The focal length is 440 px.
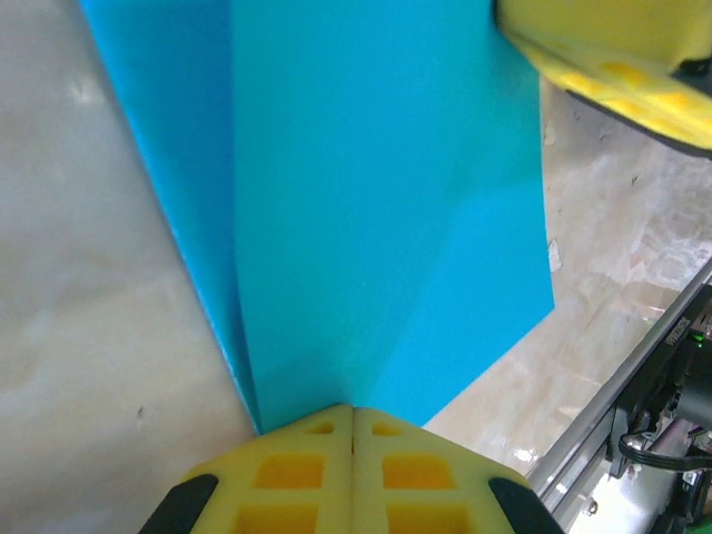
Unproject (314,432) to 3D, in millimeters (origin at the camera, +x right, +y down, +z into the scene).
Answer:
(-6, 29, 80)

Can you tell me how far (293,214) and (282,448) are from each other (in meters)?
0.039

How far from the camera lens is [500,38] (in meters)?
0.092

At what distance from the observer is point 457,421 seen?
12.9 cm

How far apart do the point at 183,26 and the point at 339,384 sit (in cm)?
6.7

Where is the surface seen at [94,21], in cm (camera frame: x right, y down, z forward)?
(-2.8, -2.7, 4.7)

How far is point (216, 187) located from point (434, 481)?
58 millimetres

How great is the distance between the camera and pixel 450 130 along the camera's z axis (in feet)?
0.296

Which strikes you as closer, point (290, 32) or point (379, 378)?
point (290, 32)

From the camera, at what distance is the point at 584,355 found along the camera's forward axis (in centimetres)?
19.6

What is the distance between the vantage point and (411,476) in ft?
0.238

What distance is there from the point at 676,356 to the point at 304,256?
1.107 feet

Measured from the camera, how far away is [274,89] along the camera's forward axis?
0.211 ft

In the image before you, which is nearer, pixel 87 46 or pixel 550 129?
pixel 87 46

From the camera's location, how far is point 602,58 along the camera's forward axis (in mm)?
78

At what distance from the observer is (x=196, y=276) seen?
0.208 ft

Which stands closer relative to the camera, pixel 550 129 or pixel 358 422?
pixel 358 422
